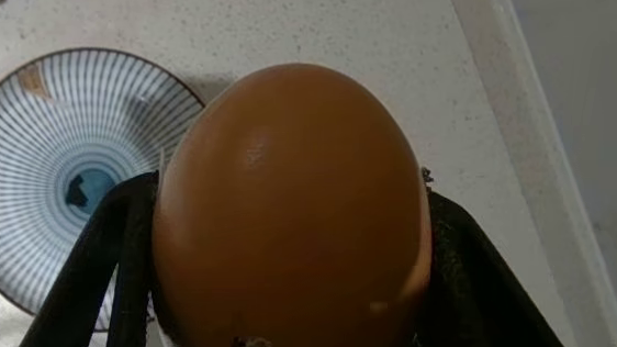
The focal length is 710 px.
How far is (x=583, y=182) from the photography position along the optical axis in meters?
0.602

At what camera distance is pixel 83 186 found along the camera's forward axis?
43.0cm

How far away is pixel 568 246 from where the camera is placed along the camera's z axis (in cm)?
61.5

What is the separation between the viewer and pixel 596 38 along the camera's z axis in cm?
55.6

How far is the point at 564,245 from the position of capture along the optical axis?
0.614 metres

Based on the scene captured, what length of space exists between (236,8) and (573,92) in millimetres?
270

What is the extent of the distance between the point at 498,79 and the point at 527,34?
4.0 cm

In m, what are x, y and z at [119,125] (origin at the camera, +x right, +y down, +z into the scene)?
(-0.120, -0.030, 0.440)

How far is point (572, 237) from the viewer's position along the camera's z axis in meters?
0.616

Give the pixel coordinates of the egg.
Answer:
[292, 252]

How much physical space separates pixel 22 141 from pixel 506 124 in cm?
37.4

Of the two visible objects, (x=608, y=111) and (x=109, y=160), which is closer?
(x=109, y=160)

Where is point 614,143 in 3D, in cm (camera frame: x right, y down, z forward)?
(22.4, -2.1, 57.0)

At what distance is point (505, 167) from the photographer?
591 mm

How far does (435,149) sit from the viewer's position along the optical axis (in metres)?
0.561

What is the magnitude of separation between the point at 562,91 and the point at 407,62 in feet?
0.424
